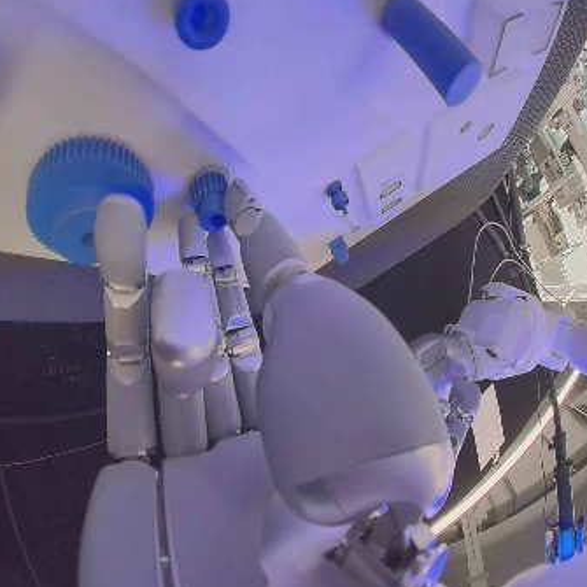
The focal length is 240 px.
1. Estimate how far from the lens pixel (242, 114) is. Round it. Answer in a sentence.
Pixel (242, 114) sits about 8 centimetres away.
2. Which one is closer to the lens, the big gear located at (88, 191) or pixel (286, 120), in this image? Tell me briefly.
The big gear located at (88, 191), I think.
3. how much further is pixel (407, 149) than pixel (297, 160) from the cam
Round it. Answer in a sentence.
It's 3 centimetres deeper.
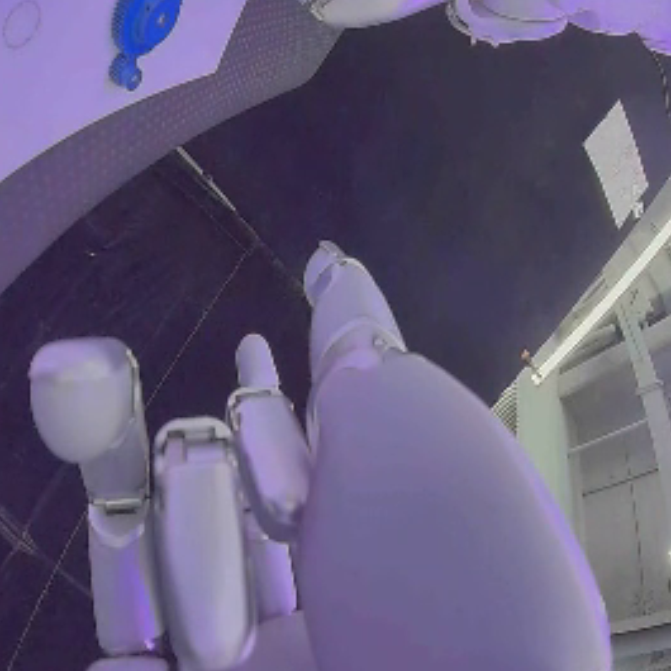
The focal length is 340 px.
4. Estimate how far from the lens pixel (510, 287) is. Round it. Answer in a sentence.
Pixel (510, 287) sits about 106 centimetres away.
5. Which one is closer to the lens, pixel (621, 573) or pixel (208, 406), in this image? Tell me briefly.
Pixel (208, 406), I think.
6. how much further is pixel (581, 373) than pixel (332, 92) from the cam
Round it. Answer in a sentence.
It's 149 centimetres deeper.
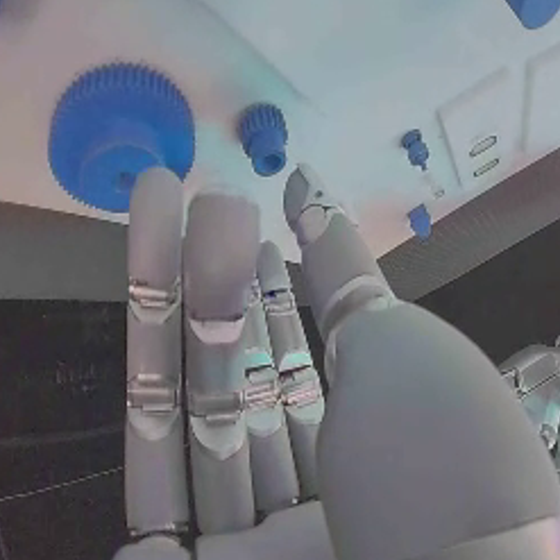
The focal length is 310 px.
7. Estimate how far from the lens the small blue peg located at (264, 134) is. Round it. Answer in a sentence.
The small blue peg located at (264, 134) sits about 13 centimetres away.
8. Which one is closer to the lens, pixel (87, 221) or the blue gear located at (121, 134), in this image? Tell me briefly.
The blue gear located at (121, 134), I think.
9. how much further is pixel (87, 429) than pixel (386, 130) from the cam
Round it. Answer in a sentence.
It's 41 centimetres deeper.
